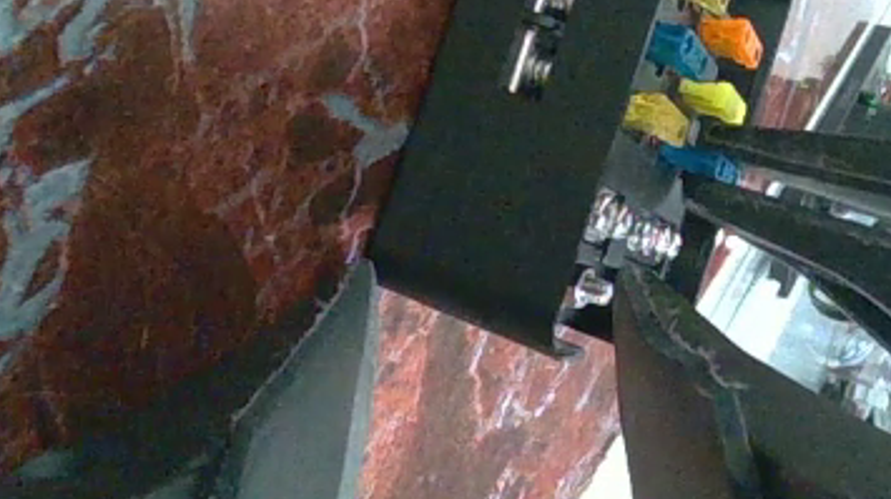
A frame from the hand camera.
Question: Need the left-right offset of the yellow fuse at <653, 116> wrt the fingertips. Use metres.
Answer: right by 0.031 m

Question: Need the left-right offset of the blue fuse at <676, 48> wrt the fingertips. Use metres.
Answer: right by 0.035 m

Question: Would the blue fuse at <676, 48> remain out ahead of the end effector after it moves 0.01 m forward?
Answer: yes

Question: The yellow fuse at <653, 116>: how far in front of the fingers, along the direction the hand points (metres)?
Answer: 0.023 m

